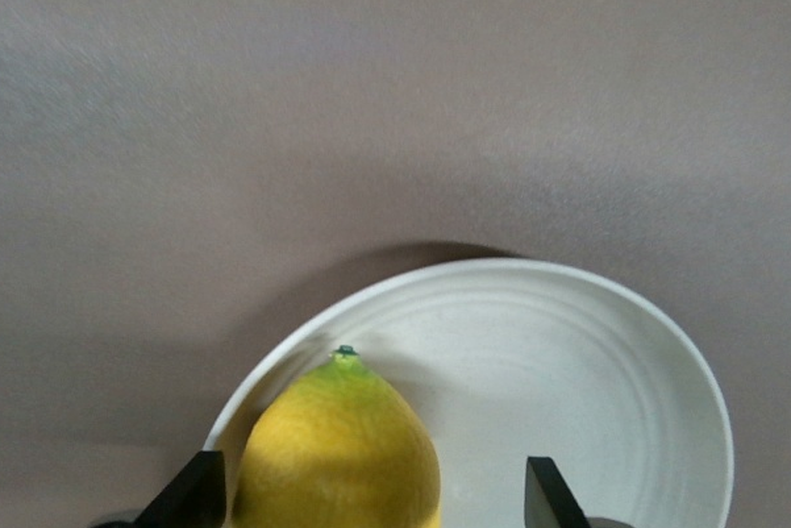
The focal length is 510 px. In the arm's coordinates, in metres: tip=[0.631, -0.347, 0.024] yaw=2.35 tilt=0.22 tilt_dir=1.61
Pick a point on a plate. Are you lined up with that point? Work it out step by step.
Plate: at (519, 360)
Spot straight below the gripper: (376, 480)
Offset right in the image ≈ 0.056 m
Offset up in the image ≈ 0.028 m
Image right, in the arm's axes = (cos(yaw), sin(yaw)) = (cos(2.35), sin(2.35)) = (-0.703, 0.711)
Image up, in the arm's axes = (-sin(yaw), cos(yaw)) = (-0.711, -0.703)
Move = offset right · image right + offset up · image up = 0.056 · (-0.703, 0.711) + 0.028 · (-0.711, -0.703) = (-0.059, 0.020) m
New position = tip + move = (0.631, -0.347) + (-0.059, 0.020) = (0.572, -0.327) m
Distance to move = √((-0.059)² + 0.020²) = 0.062 m
Lined up (within 0.02 m)? 0.062 ≥ 0.02, so no
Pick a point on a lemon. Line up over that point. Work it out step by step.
Lemon: at (334, 512)
Spot straight below the gripper: (376, 480)
Offset right in the image ≈ -0.014 m
Offset up in the image ≈ 0.015 m (as if seen from straight overhead; perspective puts the point's pixel below the landing spot)
Image right, in the arm's axes = (cos(yaw), sin(yaw)) = (cos(2.35), sin(2.35)) = (-0.703, 0.711)
Image up, in the arm's axes = (-sin(yaw), cos(yaw)) = (-0.711, -0.703)
Move = offset right · image right + offset up · image up = -0.014 · (-0.703, 0.711) + 0.015 · (-0.711, -0.703) = (-0.001, -0.020) m
New position = tip + move = (0.631, -0.347) + (-0.001, -0.020) = (0.630, -0.367) m
Distance to move = √((-0.001)² + (-0.020)²) = 0.02002 m
Lined up before moving (within 0.02 m)? 0.02002 ≥ 0.02, so no
